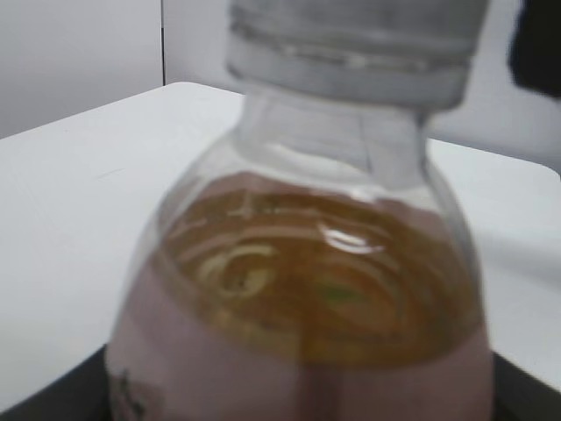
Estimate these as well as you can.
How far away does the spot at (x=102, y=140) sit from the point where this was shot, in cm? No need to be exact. Roughly 50 centimetres.
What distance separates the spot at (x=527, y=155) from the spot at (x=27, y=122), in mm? That's roughly 679 millimetres.
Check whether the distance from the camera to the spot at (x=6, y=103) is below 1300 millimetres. Yes.
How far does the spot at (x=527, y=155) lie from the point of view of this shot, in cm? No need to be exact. Around 58 centimetres.
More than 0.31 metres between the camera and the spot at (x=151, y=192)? Yes.
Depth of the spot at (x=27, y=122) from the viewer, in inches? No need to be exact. Depth: 24 inches.
